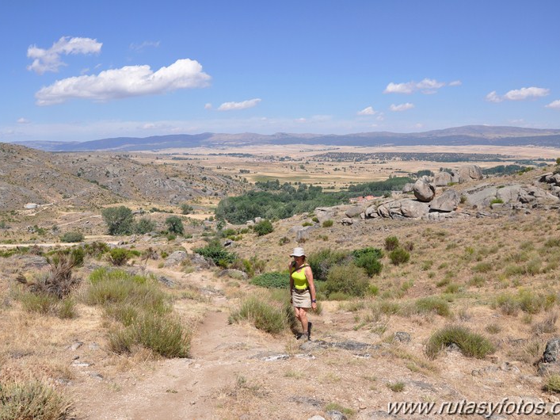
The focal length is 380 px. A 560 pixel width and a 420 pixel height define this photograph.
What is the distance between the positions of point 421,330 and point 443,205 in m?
22.2

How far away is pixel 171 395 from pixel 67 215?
75.6 m

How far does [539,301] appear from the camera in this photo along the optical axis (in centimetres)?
954

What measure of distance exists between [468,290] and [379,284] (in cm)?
440

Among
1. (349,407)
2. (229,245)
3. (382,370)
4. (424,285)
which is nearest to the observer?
(349,407)

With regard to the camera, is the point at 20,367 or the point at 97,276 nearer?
the point at 20,367

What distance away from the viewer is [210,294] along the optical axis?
1573cm

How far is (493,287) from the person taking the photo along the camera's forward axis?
47.5ft

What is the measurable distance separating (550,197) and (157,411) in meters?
29.8

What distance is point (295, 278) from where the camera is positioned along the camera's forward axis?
28.2 feet

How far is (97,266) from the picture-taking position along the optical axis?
19.3 m

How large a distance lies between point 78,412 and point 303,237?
26501 millimetres

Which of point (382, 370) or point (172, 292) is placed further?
point (172, 292)

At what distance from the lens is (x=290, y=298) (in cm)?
982

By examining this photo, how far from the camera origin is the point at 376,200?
36.3 m

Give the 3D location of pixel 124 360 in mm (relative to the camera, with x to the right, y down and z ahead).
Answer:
(-2513, 2446, 6147)

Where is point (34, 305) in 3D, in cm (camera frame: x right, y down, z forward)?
(-544, 212, 841)

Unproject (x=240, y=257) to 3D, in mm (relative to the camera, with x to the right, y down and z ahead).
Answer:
(-3066, 3664, 29420)

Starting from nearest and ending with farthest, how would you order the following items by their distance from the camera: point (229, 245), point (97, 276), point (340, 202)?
1. point (97, 276)
2. point (229, 245)
3. point (340, 202)

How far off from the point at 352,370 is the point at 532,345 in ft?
12.0

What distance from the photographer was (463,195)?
30.2 m

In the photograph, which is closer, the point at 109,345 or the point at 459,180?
the point at 109,345

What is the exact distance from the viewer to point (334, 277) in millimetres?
16577
